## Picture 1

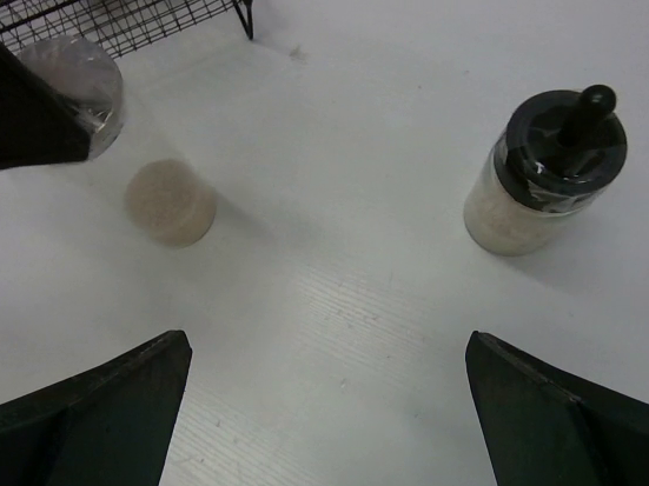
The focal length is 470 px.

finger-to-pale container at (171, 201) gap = 0.208 m.
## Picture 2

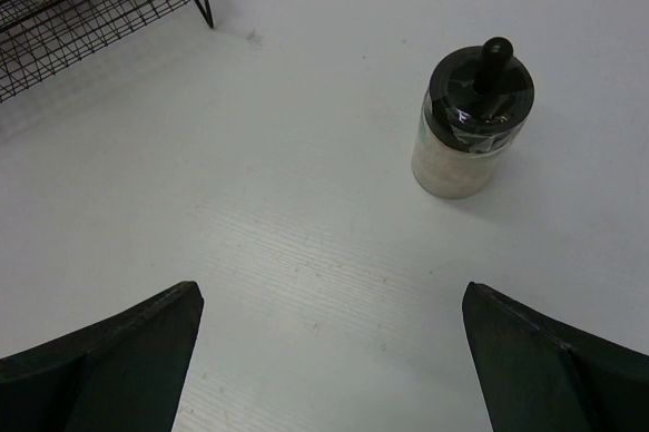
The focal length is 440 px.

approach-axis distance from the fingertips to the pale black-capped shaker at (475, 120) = 0.131 m.
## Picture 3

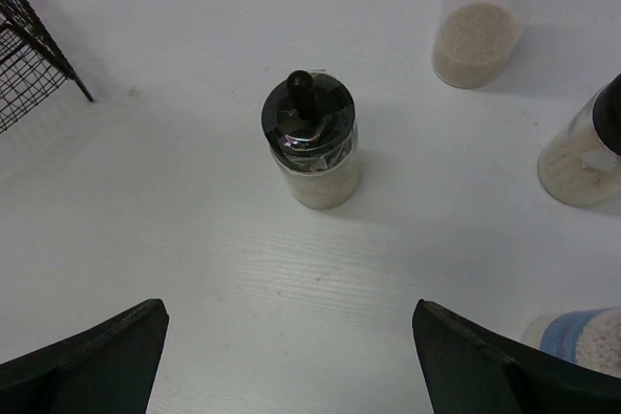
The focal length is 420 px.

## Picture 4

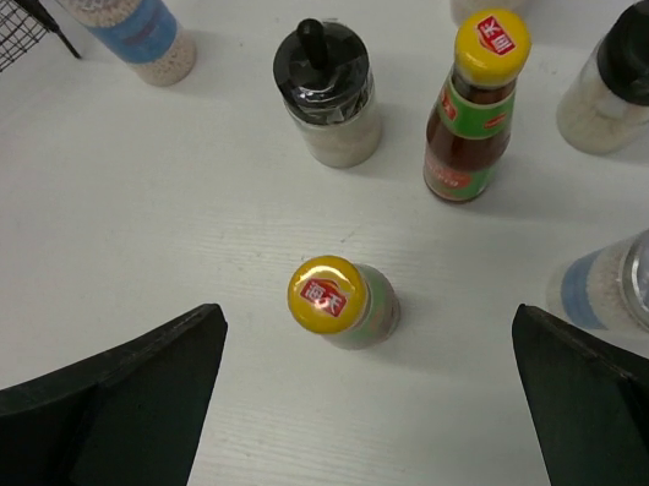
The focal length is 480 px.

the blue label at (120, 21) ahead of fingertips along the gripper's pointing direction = 0.262 m.
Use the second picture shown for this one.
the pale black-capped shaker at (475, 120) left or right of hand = Right.
